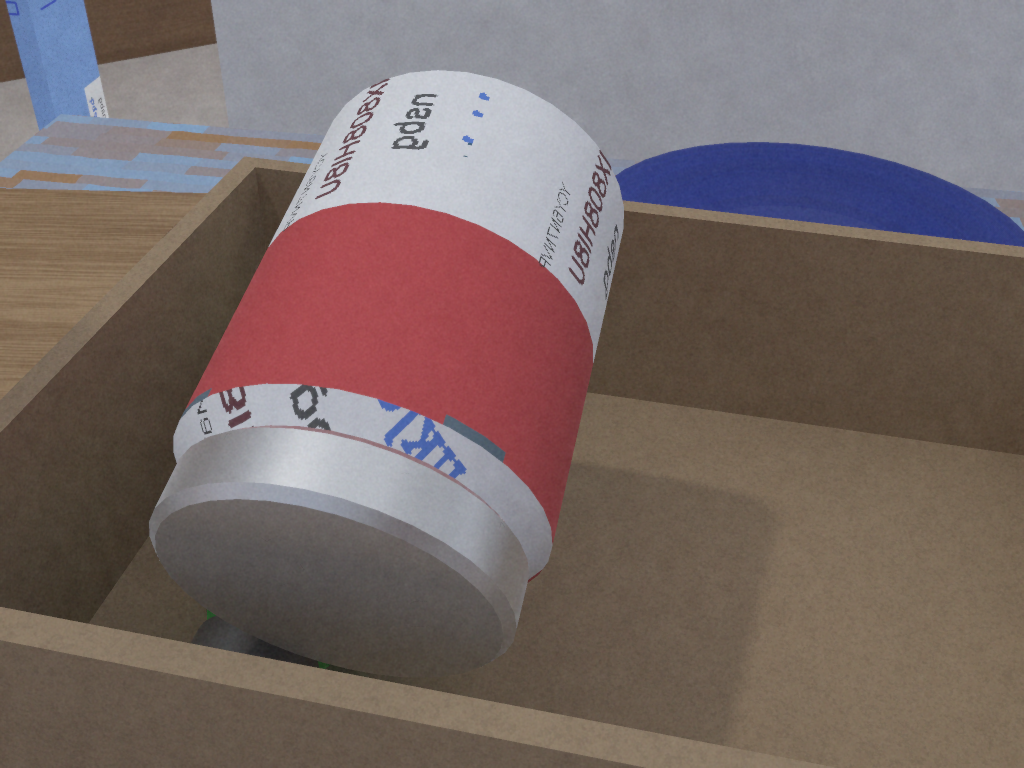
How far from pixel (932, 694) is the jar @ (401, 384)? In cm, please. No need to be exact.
18
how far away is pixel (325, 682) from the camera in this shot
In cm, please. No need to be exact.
18
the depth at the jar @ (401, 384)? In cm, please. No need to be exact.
18
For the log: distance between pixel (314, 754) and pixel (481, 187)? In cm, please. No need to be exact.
11
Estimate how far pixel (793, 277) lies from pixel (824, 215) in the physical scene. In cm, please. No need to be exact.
17
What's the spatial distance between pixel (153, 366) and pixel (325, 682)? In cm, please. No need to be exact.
15
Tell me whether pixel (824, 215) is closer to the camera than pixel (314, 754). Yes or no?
No
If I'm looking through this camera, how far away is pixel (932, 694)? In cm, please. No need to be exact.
27
